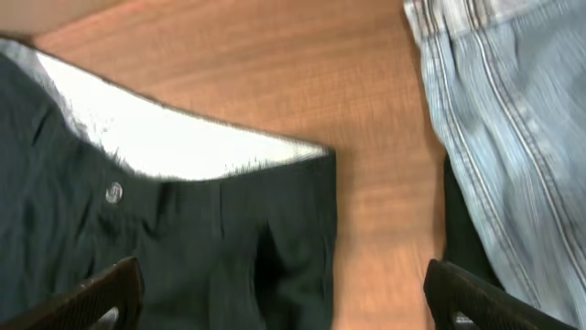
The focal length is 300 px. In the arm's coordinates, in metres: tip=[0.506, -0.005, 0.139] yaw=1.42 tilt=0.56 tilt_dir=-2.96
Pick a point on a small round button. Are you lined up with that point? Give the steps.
Small round button: at (113, 192)
Spot straight below the gripper: (327, 226)
Gap right in the picture ≈ -0.208 m
Gap up in the picture ≈ 0.025 m
Picture right, in the arm's axes = (cos(yaw), sin(yaw)) = (cos(1.42), sin(1.42)) = (0.150, 0.989)
Picture up, in the arm's axes = (-sin(yaw), cos(yaw)) = (-0.989, 0.150)
Move = gap right · picture right + gap up · picture up = -0.208 · (0.150, 0.989) + 0.025 · (-0.989, 0.150) = (-0.056, -0.202) m
Goal = tip + move = (0.506, -0.005) + (-0.056, -0.202) = (0.450, -0.207) m
Distance to move = √((-0.056)² + (-0.202)²) = 0.210 m
Lined up (within 0.02 m)? 0.210 ≥ 0.02, so no
